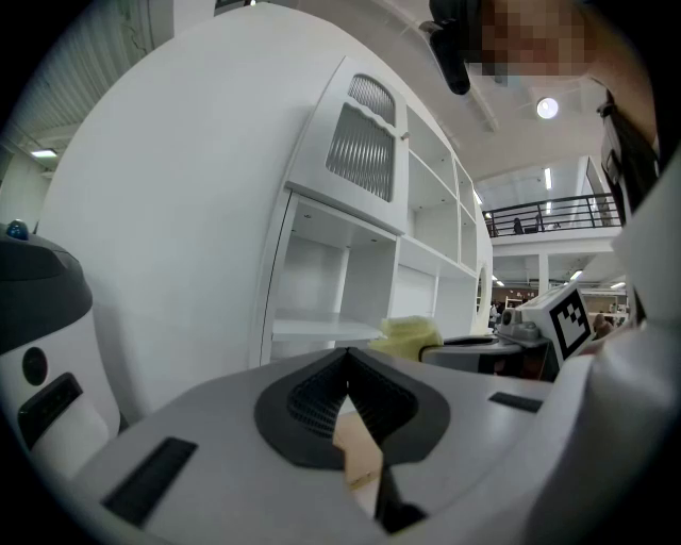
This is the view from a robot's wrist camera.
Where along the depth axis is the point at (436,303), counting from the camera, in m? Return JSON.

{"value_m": 0.935}

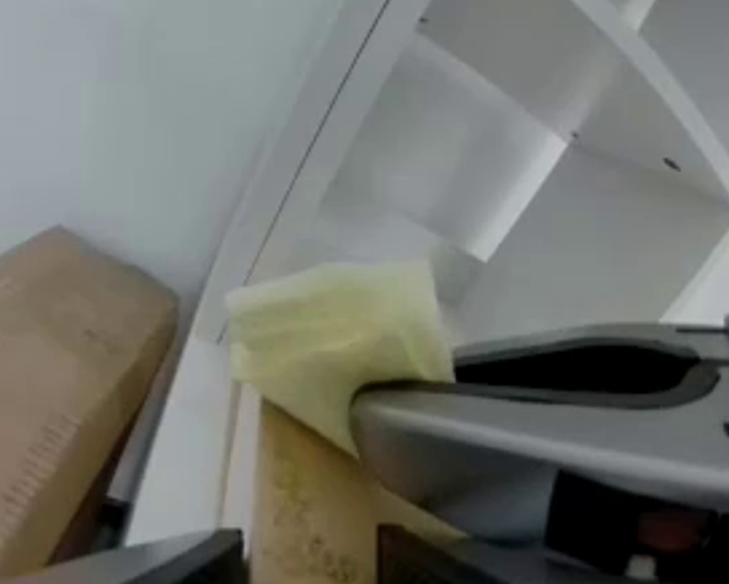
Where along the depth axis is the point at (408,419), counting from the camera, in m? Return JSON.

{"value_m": 0.093}

